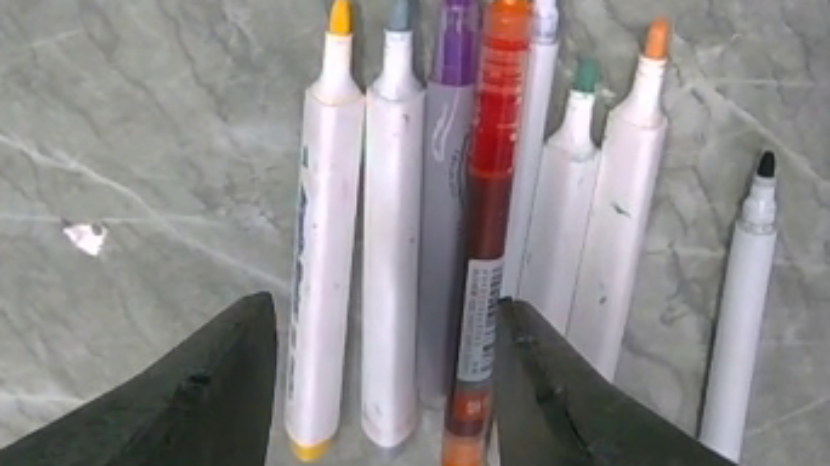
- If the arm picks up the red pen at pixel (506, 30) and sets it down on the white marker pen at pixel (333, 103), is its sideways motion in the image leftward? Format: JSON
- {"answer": "yes"}
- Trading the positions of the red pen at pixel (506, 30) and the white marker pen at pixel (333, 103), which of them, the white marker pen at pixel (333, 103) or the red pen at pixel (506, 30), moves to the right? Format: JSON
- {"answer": "the white marker pen"}
